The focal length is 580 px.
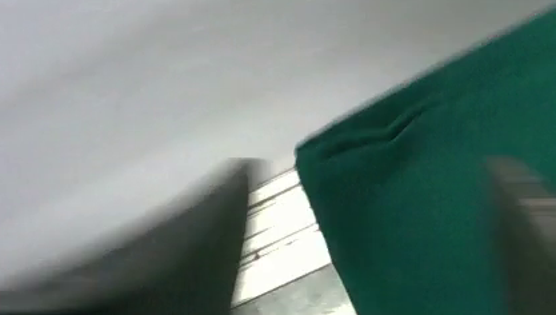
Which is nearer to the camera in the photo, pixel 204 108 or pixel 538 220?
pixel 538 220

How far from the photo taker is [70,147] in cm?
30.0

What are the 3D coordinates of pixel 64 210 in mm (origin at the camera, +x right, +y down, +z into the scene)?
(-123, 30, 369)

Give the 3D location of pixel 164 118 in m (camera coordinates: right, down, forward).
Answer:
(-0.054, -0.020, 0.298)

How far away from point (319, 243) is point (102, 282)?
1.032 ft

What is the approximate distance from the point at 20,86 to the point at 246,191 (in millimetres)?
156

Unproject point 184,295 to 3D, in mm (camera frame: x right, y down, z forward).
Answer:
(-13, 19, 86)

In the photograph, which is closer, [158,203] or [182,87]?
[182,87]

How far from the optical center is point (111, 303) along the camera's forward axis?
0.070m

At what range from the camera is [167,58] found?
0.251 meters

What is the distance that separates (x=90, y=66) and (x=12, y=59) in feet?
0.089

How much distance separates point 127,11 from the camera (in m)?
0.218

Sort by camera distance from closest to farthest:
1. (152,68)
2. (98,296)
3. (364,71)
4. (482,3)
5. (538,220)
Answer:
(98,296) → (538,220) → (152,68) → (482,3) → (364,71)

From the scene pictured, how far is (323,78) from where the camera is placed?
30.5cm

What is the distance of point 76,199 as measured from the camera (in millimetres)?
361

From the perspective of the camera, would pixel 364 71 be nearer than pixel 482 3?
No

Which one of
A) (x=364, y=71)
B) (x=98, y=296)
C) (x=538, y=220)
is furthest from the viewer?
(x=364, y=71)

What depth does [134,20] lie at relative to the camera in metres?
0.224

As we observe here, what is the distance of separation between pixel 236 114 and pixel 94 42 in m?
0.100

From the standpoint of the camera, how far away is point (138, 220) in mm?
418

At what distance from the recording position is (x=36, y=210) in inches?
14.12

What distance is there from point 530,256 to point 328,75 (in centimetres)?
22.1

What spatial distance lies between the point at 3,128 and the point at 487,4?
23.2 cm
